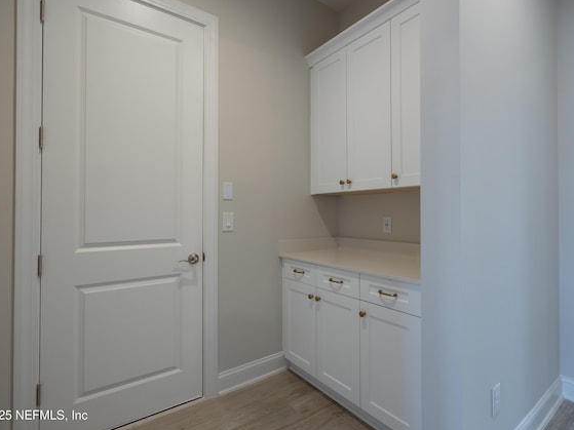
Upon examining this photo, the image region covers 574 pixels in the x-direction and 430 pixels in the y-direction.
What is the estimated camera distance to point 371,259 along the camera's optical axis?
6.75ft

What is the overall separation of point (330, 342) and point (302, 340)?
0.99ft

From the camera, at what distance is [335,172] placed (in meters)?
2.28

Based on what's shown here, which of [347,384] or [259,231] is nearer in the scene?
[347,384]

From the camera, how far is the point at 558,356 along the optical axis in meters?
1.83

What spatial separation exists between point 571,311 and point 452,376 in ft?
4.43

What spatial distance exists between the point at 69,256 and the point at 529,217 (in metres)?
2.37

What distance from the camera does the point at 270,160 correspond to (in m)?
2.30

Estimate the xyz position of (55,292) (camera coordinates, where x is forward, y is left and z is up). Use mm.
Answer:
(1589, 1145, -389)

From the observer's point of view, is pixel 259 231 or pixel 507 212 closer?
pixel 507 212

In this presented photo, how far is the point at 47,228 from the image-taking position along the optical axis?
1571 millimetres

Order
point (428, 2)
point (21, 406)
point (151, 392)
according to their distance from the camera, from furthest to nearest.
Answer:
1. point (151, 392)
2. point (21, 406)
3. point (428, 2)

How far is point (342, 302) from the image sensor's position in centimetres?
178

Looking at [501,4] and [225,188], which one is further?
[225,188]

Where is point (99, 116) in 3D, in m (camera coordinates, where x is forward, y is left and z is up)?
(1.69, 0.99, 0.52)

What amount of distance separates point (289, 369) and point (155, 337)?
102 cm

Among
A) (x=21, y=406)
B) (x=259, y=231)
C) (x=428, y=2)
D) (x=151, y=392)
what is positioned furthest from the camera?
(x=259, y=231)

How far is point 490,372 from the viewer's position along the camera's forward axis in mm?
1232

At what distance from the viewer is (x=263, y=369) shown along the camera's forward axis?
7.27 feet

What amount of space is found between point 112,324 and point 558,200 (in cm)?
274

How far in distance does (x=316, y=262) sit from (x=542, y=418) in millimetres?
1493

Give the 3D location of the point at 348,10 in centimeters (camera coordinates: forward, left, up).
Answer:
(262, -53, 176)

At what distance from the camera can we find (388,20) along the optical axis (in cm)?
183
